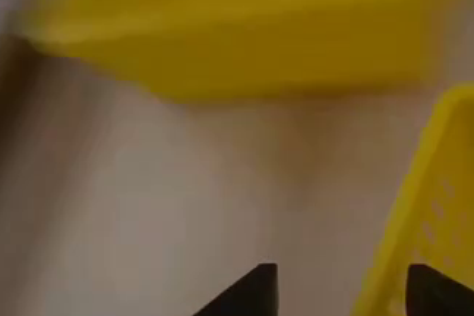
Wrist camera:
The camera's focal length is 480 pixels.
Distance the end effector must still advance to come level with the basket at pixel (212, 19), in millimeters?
Approx. 73 millimeters
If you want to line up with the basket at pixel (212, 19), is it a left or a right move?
Left
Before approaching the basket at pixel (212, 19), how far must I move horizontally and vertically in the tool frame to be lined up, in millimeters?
42 millimeters to the left / 61 millimeters up
